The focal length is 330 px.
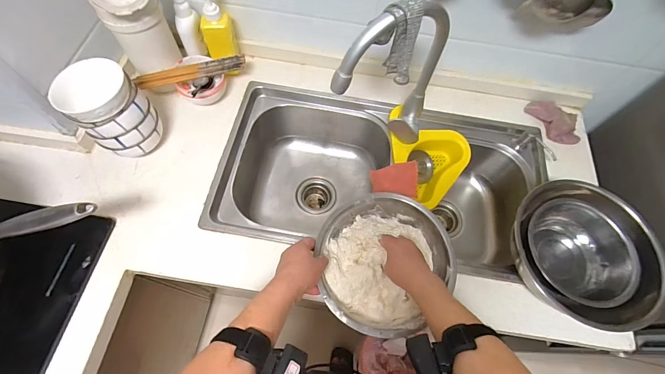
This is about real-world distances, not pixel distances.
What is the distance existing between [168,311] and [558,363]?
1.867 m

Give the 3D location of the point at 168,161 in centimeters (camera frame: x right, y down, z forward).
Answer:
(-37.0, -5.8, 73.2)

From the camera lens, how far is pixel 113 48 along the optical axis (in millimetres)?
749

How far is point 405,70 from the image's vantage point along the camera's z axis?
20.65 inches

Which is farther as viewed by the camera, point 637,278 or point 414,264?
point 637,278

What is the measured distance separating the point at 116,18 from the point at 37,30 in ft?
0.493

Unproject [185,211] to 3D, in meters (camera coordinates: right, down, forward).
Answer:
(-0.308, 0.051, 0.681)

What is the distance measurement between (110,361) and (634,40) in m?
1.729

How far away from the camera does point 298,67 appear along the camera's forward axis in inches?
34.06

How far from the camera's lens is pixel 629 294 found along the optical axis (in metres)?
0.585

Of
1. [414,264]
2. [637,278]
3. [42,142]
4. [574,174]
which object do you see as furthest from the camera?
[574,174]

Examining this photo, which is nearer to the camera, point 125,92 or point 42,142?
point 125,92

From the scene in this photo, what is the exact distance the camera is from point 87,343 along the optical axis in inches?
22.40

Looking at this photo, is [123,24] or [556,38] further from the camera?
[556,38]

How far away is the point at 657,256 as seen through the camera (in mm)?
591

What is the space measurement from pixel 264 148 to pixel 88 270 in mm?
477

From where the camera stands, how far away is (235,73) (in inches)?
32.65

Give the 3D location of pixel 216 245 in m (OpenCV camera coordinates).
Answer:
(-0.234, 0.118, 0.657)

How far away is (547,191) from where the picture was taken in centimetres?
61.3

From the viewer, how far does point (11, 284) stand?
1.944 ft

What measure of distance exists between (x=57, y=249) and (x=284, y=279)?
1.586 feet

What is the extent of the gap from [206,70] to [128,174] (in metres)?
0.287

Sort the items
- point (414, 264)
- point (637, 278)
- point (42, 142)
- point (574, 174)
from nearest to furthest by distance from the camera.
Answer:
1. point (414, 264)
2. point (637, 278)
3. point (42, 142)
4. point (574, 174)
